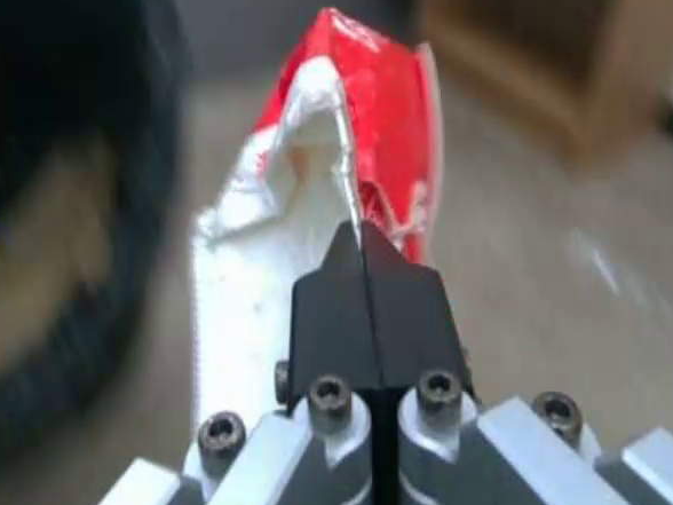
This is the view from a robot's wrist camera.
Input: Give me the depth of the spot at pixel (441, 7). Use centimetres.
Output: 115.0
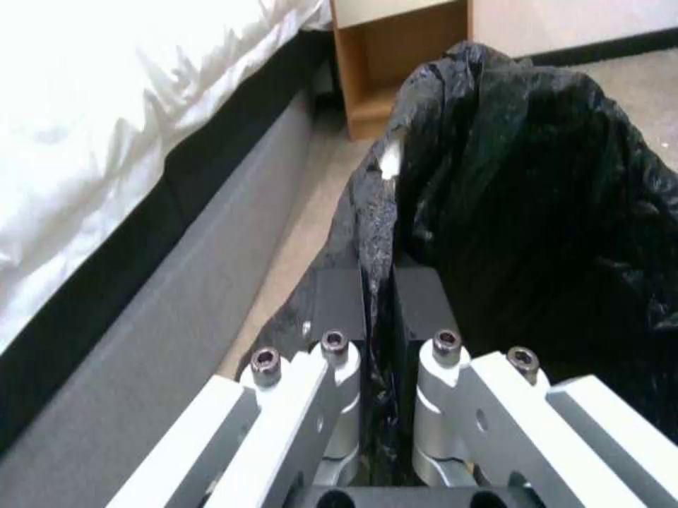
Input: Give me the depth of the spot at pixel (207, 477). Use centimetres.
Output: 6.9
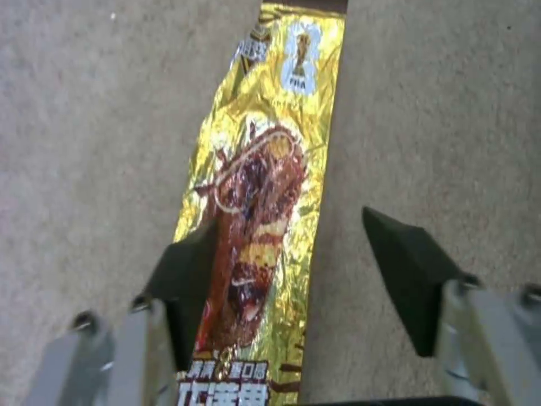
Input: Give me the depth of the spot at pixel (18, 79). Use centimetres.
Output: 17.7
